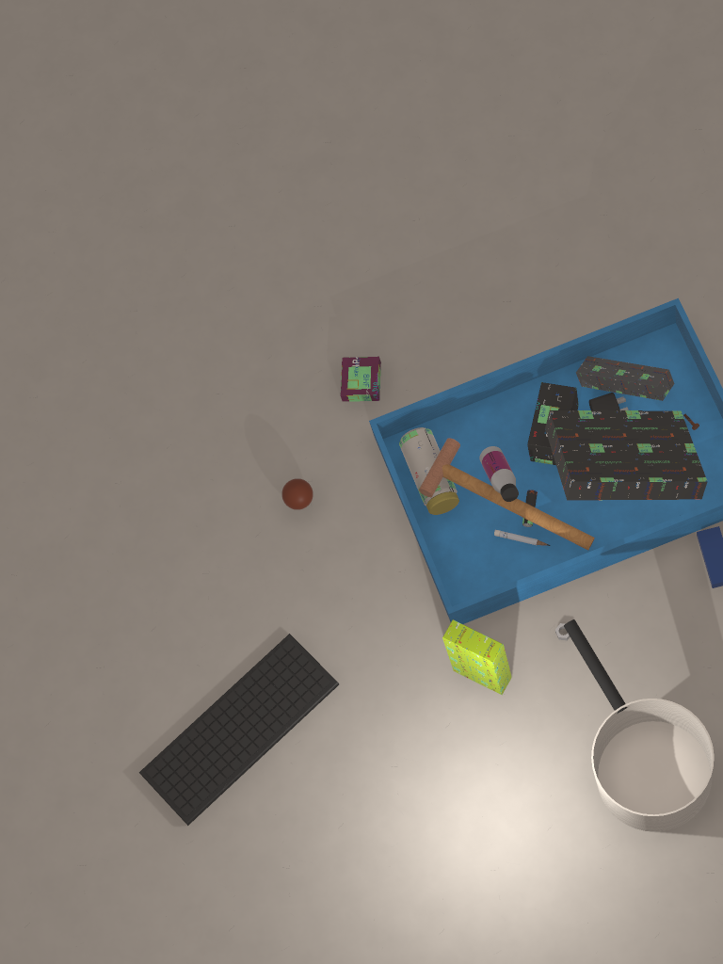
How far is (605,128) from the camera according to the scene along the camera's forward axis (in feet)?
14.108

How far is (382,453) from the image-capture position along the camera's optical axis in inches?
158.24

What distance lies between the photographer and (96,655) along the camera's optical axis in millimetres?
4027

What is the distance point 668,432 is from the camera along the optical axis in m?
3.957

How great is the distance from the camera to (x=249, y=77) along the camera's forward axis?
4459mm

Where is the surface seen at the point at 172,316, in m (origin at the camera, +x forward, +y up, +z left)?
(4.273, 0.314, 0.358)

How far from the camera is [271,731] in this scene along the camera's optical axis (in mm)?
3908

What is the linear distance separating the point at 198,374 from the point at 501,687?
85.6 centimetres

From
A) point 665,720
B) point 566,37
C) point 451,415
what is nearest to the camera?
point 665,720

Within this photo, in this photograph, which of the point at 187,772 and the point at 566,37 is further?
the point at 566,37

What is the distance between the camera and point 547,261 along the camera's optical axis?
13.802 ft

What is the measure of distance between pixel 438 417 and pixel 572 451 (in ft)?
1.065

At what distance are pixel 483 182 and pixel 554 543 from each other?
0.756m

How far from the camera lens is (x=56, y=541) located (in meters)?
4.125

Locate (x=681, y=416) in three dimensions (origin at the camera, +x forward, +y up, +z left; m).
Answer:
(3.994, 0.116, -0.567)

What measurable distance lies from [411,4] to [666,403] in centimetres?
101.3
